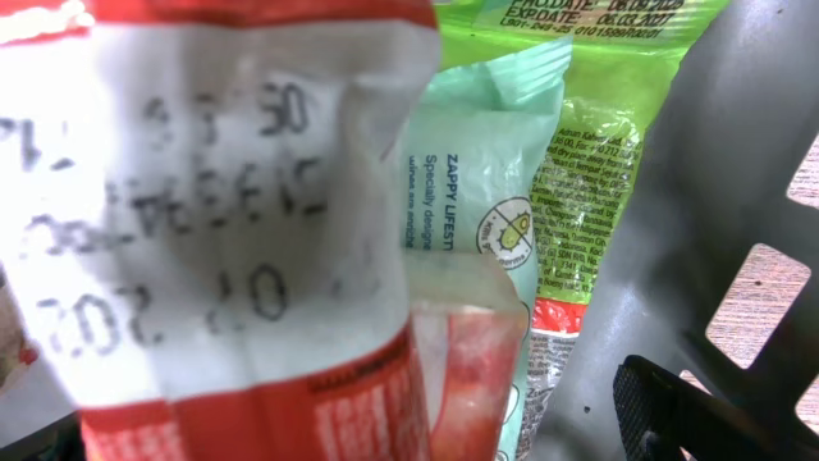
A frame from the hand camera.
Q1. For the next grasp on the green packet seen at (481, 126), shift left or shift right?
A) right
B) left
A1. A

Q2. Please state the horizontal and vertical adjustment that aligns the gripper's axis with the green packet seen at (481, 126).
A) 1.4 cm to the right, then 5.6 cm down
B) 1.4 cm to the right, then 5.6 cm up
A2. B

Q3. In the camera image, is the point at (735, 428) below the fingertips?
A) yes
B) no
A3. A

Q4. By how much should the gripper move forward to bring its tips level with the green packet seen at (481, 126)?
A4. 0.5 cm

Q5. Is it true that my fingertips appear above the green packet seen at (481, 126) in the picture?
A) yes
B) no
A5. B

